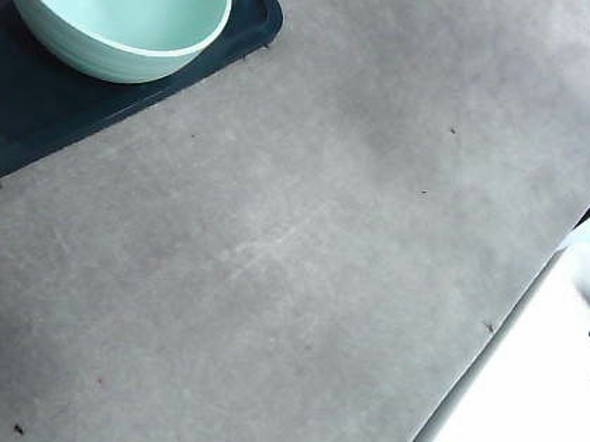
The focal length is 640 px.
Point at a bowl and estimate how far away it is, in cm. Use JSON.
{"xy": [121, 28], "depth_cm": 38.1}
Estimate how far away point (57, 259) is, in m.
0.32
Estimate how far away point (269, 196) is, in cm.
39.8
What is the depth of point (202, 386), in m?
0.34
